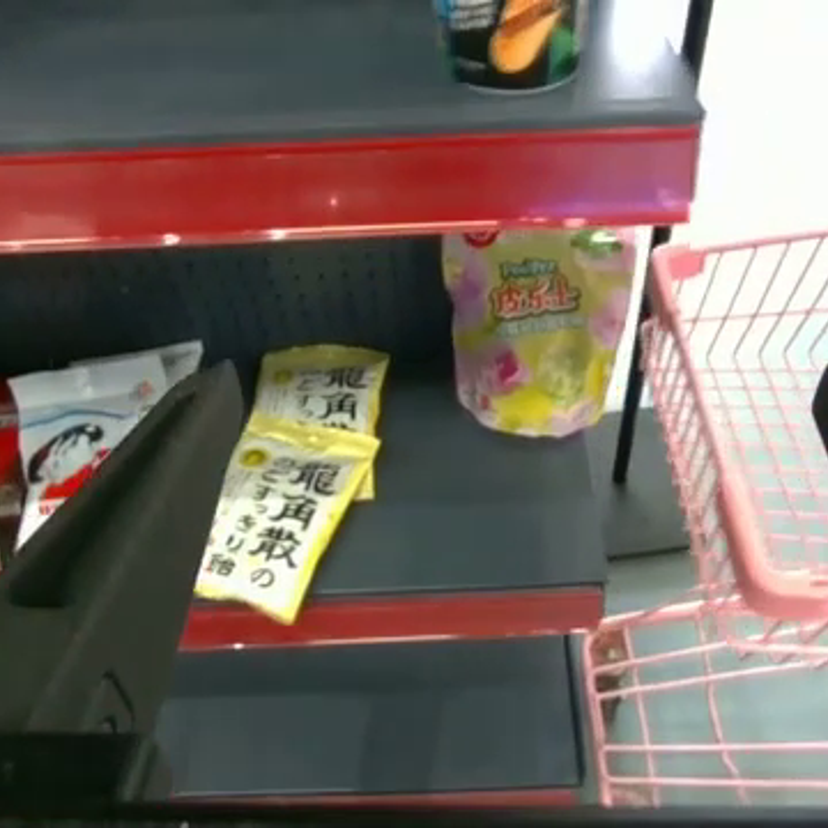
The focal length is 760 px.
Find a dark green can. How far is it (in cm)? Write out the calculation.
Location: (511, 37)
Endpoints: (447, 46), (580, 46)
Size in pixels = 580 − 447 = 133 px
Real size ≈ 5.6 cm
Depth = focal length × real size / size in pixels = 760 × 5.6 / 133 = 32.0 cm
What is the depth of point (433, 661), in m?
0.996
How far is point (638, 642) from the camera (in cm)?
111.2
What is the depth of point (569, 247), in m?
0.648
